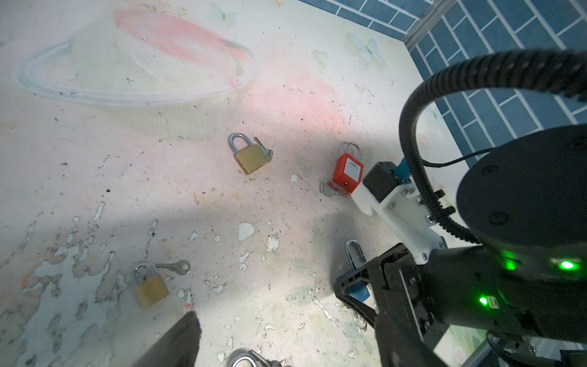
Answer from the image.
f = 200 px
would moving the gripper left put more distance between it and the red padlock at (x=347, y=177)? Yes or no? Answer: Yes
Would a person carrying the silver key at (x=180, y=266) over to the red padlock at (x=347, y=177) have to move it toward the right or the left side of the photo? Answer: Right
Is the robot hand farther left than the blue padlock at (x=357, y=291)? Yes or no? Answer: Yes
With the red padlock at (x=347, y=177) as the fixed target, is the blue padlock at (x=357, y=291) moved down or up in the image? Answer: Up
